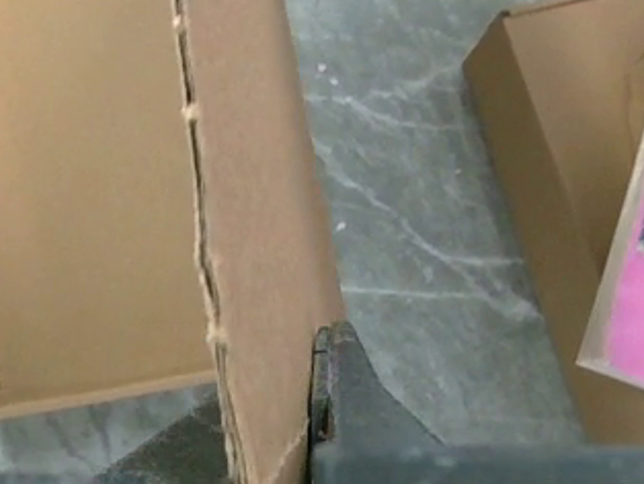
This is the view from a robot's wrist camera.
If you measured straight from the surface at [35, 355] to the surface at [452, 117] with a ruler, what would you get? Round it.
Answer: 10 inches
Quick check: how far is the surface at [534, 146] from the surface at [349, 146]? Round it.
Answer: 4 inches
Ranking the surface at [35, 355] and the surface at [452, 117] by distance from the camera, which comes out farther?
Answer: the surface at [452, 117]
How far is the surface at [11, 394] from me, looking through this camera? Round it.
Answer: 14 inches
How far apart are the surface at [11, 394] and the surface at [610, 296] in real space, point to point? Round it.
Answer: 11 inches
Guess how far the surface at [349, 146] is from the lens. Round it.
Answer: 18 inches
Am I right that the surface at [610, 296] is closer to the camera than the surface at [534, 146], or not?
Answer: yes
